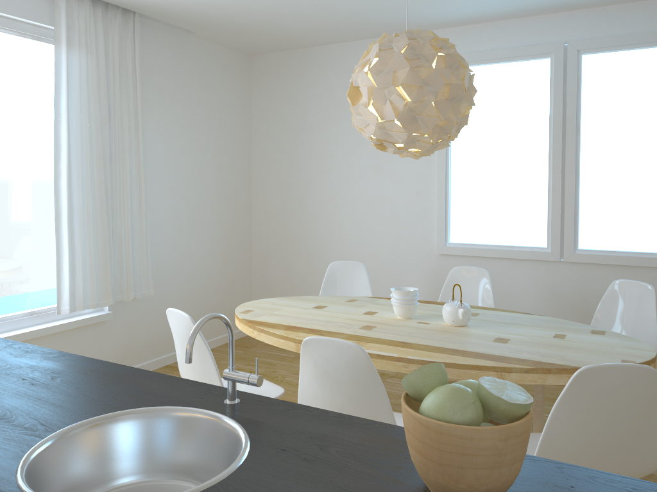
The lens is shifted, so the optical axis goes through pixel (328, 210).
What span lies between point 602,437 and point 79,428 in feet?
5.01

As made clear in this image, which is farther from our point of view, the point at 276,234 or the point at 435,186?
the point at 276,234

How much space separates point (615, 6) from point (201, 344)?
3561mm

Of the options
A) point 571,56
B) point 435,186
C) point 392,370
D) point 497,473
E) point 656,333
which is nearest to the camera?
point 497,473

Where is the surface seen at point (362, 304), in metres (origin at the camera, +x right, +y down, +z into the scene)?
(0.20, 0.57, 3.43)

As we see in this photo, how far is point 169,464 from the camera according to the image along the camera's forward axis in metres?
1.22

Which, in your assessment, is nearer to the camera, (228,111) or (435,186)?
(435,186)

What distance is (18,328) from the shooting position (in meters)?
3.55

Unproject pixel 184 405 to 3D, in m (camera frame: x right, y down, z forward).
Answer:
(-0.32, 0.43, 1.26)

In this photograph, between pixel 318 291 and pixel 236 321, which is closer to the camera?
pixel 236 321

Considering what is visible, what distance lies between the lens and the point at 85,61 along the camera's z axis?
3.77 metres

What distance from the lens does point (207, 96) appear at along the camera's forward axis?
4938mm

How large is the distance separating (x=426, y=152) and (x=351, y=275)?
4.90ft

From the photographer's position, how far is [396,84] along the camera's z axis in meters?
2.60

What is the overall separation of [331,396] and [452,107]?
4.65 feet

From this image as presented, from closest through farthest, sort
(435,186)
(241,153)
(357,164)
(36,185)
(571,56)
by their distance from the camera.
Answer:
(36,185)
(571,56)
(435,186)
(357,164)
(241,153)

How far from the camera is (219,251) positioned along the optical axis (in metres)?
5.12

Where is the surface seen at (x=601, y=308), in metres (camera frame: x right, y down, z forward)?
(1.62, 0.58, 3.37)

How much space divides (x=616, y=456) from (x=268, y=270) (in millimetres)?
3947

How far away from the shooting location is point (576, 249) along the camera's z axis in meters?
4.08

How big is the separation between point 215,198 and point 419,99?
2.89 metres

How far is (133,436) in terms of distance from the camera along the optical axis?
1214 millimetres

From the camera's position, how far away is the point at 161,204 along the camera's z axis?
177 inches
